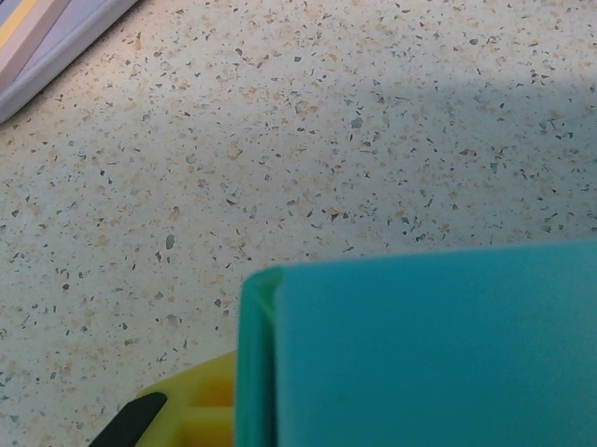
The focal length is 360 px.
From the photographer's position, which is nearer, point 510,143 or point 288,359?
point 288,359

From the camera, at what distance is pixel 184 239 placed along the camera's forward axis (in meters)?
0.14

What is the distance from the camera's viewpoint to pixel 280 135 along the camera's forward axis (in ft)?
0.47

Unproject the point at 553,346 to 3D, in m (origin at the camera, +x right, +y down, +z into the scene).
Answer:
(0.036, 0.017, 0.050)

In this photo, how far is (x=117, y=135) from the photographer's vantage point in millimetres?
148

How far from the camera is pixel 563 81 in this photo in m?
0.14

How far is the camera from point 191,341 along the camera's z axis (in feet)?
0.41

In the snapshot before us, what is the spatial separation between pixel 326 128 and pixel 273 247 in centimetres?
5.2

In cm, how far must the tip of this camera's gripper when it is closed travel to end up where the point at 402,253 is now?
5.6

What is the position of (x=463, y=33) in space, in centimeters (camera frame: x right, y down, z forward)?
(7.0, -8.0, 15.3)

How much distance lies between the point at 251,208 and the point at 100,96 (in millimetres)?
84

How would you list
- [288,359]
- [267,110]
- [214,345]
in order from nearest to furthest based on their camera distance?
[288,359], [214,345], [267,110]

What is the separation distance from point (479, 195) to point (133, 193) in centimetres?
13.2

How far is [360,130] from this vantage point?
14.3cm

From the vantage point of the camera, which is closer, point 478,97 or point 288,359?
point 288,359

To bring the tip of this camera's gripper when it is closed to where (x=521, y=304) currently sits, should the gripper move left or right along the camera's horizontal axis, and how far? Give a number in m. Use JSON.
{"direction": "right", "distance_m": 0.032}

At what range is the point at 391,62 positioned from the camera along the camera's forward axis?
0.494ft

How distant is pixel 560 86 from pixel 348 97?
85 millimetres

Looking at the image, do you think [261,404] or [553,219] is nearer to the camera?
[261,404]

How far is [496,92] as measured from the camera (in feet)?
0.47

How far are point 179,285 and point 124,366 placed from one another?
0.03 metres

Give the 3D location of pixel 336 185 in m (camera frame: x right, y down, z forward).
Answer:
(0.014, -0.014, 0.138)

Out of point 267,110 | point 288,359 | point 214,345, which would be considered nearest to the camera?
point 288,359

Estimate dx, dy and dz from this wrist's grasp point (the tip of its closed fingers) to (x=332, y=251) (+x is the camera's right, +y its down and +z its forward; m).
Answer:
(0.011, -0.024, 0.038)

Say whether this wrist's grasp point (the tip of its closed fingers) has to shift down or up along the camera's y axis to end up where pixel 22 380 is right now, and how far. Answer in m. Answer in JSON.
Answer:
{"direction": "down", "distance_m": 0.020}

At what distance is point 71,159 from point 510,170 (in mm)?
173

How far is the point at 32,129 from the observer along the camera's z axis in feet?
0.49
